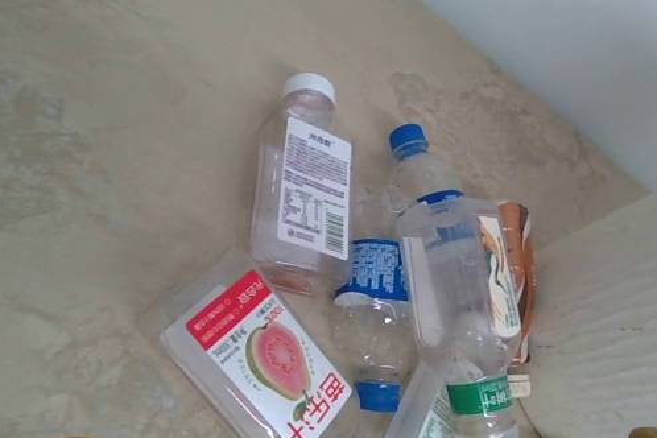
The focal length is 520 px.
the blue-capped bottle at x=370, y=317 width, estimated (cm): 5.1
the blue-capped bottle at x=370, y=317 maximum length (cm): 15.2
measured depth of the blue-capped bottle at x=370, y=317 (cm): 34.5
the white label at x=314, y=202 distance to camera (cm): 33.5
